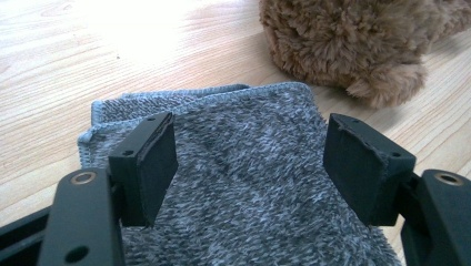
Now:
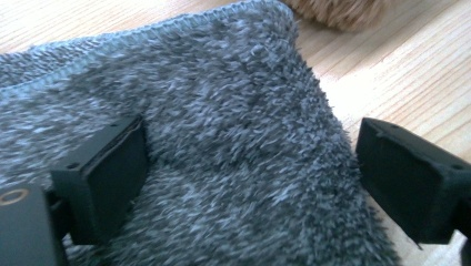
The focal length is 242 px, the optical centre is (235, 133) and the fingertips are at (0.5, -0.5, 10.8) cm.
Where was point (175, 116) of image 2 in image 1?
[249, 145]
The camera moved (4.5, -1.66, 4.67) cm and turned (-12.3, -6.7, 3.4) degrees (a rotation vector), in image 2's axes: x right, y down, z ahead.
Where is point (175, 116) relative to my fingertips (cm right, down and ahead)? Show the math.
In image 1: (249, 145)
Lens distortion: small
Corrected for the turn = (249, 145) rotated by (12.3, 6.7, -3.4) degrees = (277, 91)
Shift in x = 277 - 175 = 102 px
Pixels from centre = 277 - 235 = 42 px
Depth = (focal length * move right - pixels from centre * move ahead) / shift = (242 * 4.5 - 42 * 4.67) / 102 = (1089 - 196.14) / 102 = 892.86 / 102 = 8.8 cm
Right of the camera = (x - centre x) * depth / focal length = (175 - 235) * 8.8 / 242 = -2.2 cm
Down from the camera = (y - centre y) * depth / focal length = (116 - 133) * 8.8 / 242 = -0.6 cm
Offset = (right, down, depth) - fingertips = (-2.2, -0.6, 8.8) - (0.5, -0.5, 10.8) = (-2.7, -0.1, -2.0) cm
If I closed now, would that point be between the fingertips? maybe
